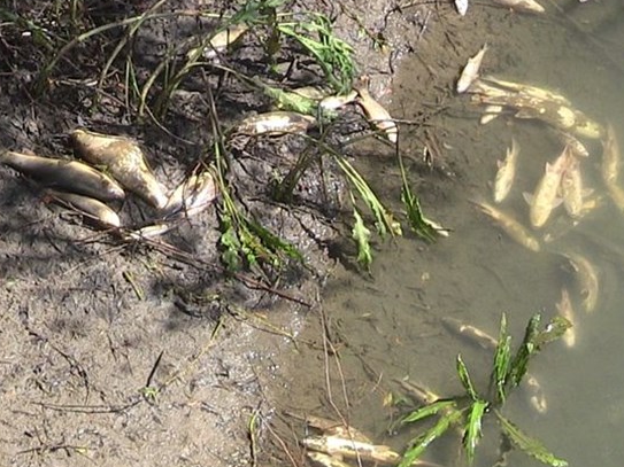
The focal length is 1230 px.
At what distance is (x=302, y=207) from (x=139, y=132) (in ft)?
1.91

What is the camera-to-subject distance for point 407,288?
399 centimetres

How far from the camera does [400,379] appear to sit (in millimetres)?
3842

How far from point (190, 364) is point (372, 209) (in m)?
0.74

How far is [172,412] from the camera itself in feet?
12.1

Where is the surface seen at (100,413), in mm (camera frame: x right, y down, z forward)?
(-623, 532, 3625)

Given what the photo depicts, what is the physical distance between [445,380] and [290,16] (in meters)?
1.30

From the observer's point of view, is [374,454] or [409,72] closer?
[374,454]

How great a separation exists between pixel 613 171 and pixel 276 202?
3.80 feet

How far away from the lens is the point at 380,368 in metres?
3.85

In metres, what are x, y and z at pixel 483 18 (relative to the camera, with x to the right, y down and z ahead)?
(0.63, -0.79, 4.53)

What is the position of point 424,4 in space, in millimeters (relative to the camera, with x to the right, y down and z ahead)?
(410, -839, 4515)

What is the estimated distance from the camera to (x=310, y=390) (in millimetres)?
3810

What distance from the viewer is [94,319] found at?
3735mm

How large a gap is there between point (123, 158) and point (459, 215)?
1126mm

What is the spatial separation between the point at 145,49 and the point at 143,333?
963mm

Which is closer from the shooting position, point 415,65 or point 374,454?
point 374,454

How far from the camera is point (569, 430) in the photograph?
12.5 feet

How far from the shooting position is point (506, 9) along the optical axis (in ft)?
14.9

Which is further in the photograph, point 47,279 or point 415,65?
point 415,65

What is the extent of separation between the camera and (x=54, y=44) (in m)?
3.86
